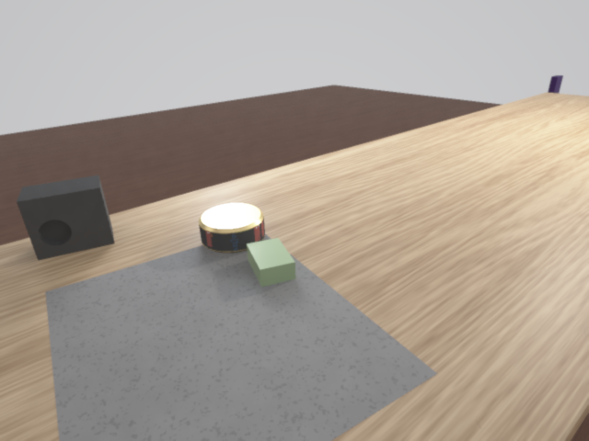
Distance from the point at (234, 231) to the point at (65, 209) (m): 0.21 meters
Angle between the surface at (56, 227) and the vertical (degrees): 0 degrees
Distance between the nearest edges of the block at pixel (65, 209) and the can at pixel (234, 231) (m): 0.12 meters
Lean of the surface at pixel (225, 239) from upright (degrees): 0 degrees
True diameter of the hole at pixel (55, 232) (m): 0.04 meters
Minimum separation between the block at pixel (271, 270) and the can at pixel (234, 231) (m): 0.02 meters
